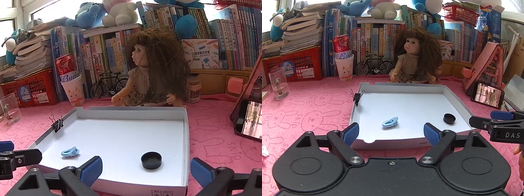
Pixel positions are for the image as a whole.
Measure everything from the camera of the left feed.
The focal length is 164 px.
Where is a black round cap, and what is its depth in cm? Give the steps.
Position in the image: (151, 160)
Edge pixels: (141, 160), (161, 160)
Size in pixels = 161 - 141 = 20 px
Physical size ≈ 3.4 cm
Distance = focal length · physical size / size in pixels = 164 · 3.4 / 20 = 27.9 cm
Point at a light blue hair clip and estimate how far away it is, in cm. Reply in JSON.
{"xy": [70, 152], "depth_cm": 28.3}
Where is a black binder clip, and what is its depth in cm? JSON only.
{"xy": [57, 124], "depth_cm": 34.8}
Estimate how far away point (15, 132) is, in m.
0.40
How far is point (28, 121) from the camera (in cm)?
46.6
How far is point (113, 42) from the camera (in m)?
0.52
